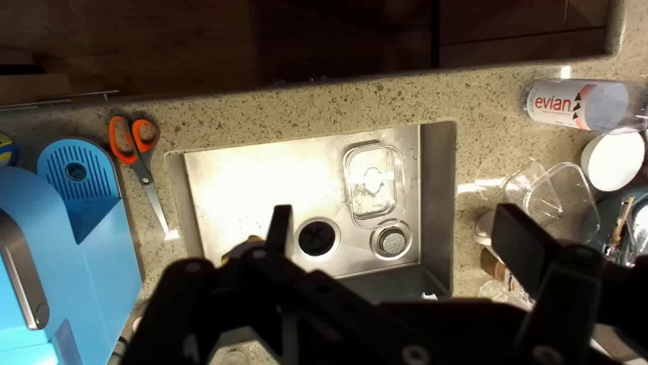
Input: At what distance from the camera does the spot at pixel (318, 258) appear? Tell me briefly.
Output: Roughly 90.3 cm from the viewpoint.
Input: Work out how far the brushed-steel sink at (438, 177) is from the spot at pixel (414, 149). Tell me briefly.
Output: Approximately 9.4 cm.
Input: Who's farther from the camera here, the brushed-steel sink at (438, 177) or the spot at pixel (124, 32)? Tell me briefly.
Output: The spot at pixel (124, 32), by depth.
Input: How far off is the spot at pixel (414, 149) from whoever took this picture? Tell me briefly.
Output: 86.0 cm from the camera.
Input: What is the depth value of the spot at pixel (219, 217)? Answer in a sentence.
Output: It's about 80.3 cm away.
Input: How distant is the spot at pixel (219, 217) from the spot at pixel (419, 200)? Answer in a sentence.
Output: My estimate is 47.1 cm.
